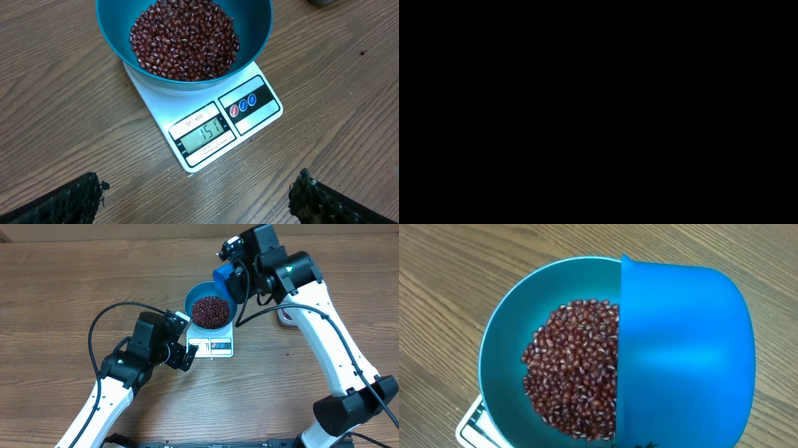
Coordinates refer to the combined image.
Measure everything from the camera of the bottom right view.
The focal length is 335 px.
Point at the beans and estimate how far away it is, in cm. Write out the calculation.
Position in the image: (568, 371)
Endpoints: (567, 434), (571, 302)
Size in the image = √((571 - 567)² + (434 - 302)²) = 132 px
True size ≈ 11.9 cm
Distance = focal length × true size / size in the image = 335 × 11.9 / 132 = 30.2 cm
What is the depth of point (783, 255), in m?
0.37
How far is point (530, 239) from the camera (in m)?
0.37
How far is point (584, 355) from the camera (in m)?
0.29
